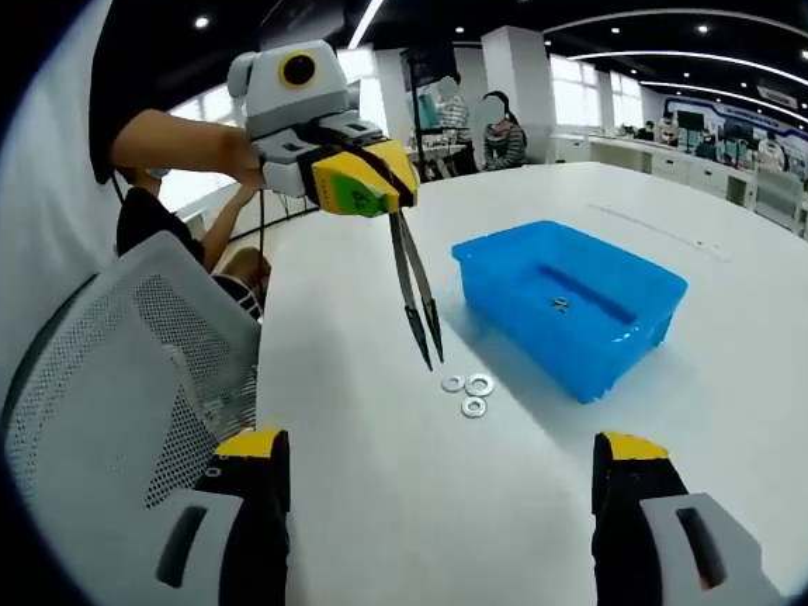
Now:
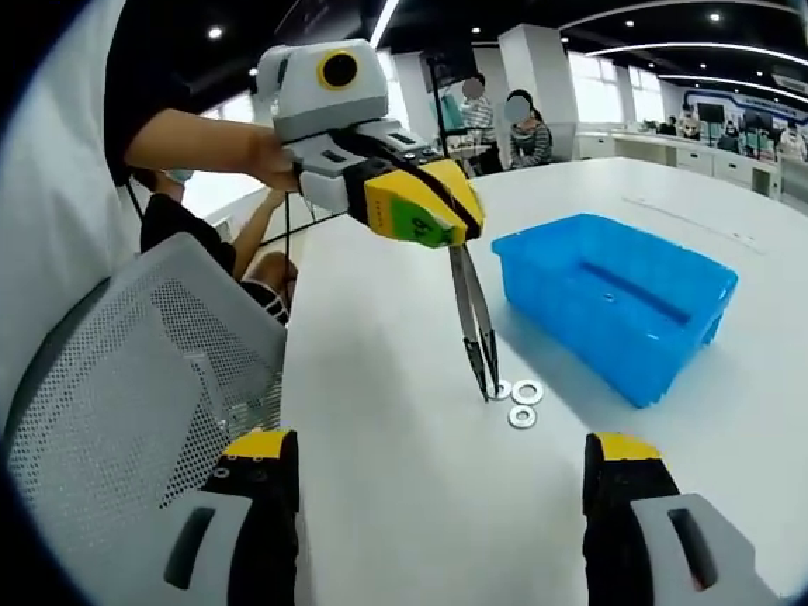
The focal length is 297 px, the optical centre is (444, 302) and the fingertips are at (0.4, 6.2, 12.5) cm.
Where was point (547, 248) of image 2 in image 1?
[506, 253]
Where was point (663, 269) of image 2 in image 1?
[616, 274]
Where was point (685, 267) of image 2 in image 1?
[636, 273]
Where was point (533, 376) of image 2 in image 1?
[485, 370]
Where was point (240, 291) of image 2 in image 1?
[217, 287]
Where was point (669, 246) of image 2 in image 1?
[622, 254]
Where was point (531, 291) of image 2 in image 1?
[488, 293]
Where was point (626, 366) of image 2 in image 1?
[572, 363]
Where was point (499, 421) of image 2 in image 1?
[453, 411]
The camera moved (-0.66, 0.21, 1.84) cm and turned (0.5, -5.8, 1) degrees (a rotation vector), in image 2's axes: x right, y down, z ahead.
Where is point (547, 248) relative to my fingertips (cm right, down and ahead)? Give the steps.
Match in image 1: (506, 253)
Lens distortion: too large to triangulate
Depth ≈ 25.5 cm
Right of the camera ≈ 9.4 cm
Down from the camera ≈ -5.0 cm
Offset = (right, down, depth) - fingertips = (9.4, -5.0, 25.5) - (0.4, 6.2, 12.5) = (9.0, -11.2, 13.0) cm
Between the fingers? no
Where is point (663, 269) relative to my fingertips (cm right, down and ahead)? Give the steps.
Match in image 1: (616, 274)
Lens distortion: too large to triangulate
Depth ≈ 19.3 cm
Right of the camera ≈ 17.9 cm
Down from the camera ≈ -2.7 cm
Offset = (right, down, depth) - fingertips = (17.9, -2.7, 19.3) - (0.4, 6.2, 12.5) = (17.5, -8.9, 6.8) cm
Between the fingers? no
